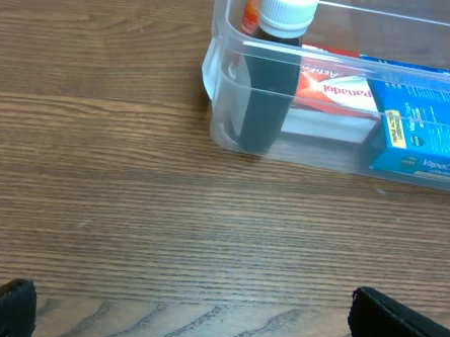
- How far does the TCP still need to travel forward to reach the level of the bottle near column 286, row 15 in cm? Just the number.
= 11.8
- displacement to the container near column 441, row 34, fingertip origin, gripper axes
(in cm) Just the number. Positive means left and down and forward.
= -20.6, -6.4, 22.5
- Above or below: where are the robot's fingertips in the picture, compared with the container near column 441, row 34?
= below
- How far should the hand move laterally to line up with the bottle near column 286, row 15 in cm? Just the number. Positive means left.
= -4.9
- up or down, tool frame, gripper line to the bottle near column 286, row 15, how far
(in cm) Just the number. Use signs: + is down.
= -7.6
